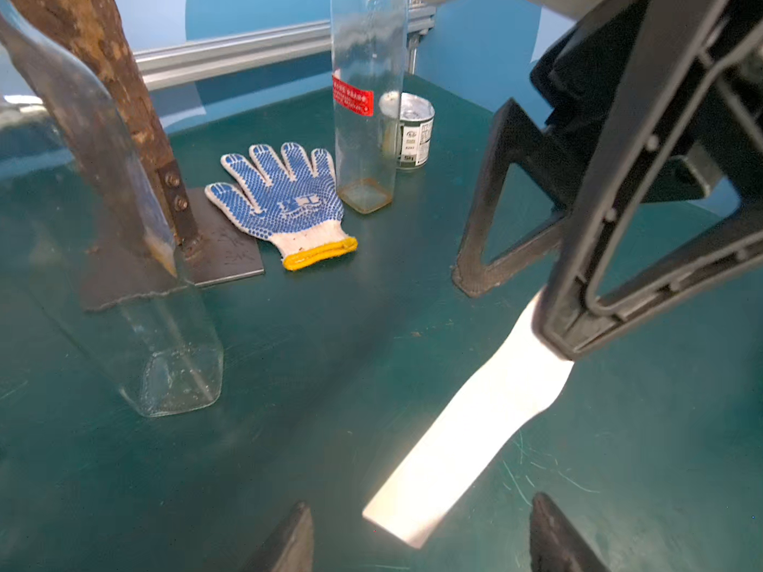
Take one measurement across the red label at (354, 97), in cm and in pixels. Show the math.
Physical span ≈ 4.2 cm
Opposite edges: (333, 87), (373, 107)
Span in pixels = √((373 - 333)² + (107 - 87)²) = 45 px
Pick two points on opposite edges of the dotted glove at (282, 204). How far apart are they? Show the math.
Physical span ≈ 10.8 cm
Opposite edges: (230, 220), (335, 188)
Span in pixels = √((335 - 230)² + (220 - 188)²) = 110 px
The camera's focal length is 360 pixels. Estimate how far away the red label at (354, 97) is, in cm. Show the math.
Depth = focal length × physical span / span in pixels = 360 × 4.2 / 45 = 33.6 cm
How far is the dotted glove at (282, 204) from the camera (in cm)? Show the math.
Depth = focal length × physical span / span in pixels = 360 × 10.8 / 110 = 35.3 cm
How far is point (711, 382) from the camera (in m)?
0.330
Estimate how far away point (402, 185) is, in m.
0.447
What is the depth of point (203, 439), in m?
0.238
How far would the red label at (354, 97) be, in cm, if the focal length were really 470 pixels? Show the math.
Depth = focal length × physical span / span in pixels = 470 × 4.2 / 45 = 43.9 cm
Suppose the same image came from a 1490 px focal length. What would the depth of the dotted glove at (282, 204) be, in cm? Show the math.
Depth = focal length × physical span / span in pixels = 1490 × 10.8 / 110 = 146.3 cm
